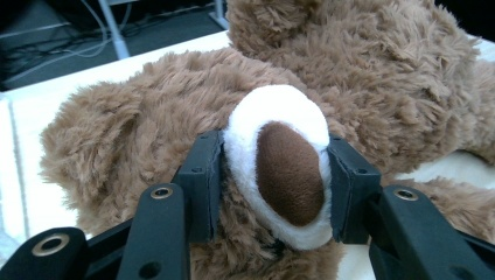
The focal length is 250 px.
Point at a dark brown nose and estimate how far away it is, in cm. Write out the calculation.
Pixel: (291, 172)
Edges: (290, 128), (290, 222)
Size in the image = 222 - 128 = 94 px
True size: about 3.3 cm
Distance = focal length * true size / size in the image = 250 * 3.3 / 94 = 8.8 cm
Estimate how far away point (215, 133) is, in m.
0.098
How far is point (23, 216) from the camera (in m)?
0.181
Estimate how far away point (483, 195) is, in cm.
12.4
